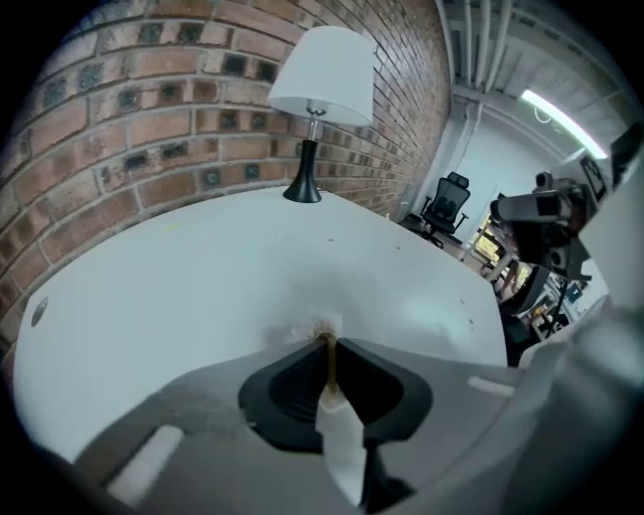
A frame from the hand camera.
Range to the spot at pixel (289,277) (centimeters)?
The spot at pixel (289,277) sits about 16.4 cm away.
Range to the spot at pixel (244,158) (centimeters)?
The spot at pixel (244,158) sits about 28.6 cm away.
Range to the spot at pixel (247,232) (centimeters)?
The spot at pixel (247,232) sits about 21.0 cm away.
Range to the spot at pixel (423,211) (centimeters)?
The spot at pixel (423,211) sits about 202.0 cm away.
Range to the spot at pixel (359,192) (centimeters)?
The spot at pixel (359,192) sits about 79.1 cm away.
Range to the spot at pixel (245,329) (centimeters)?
The spot at pixel (245,329) sits about 11.2 cm away.
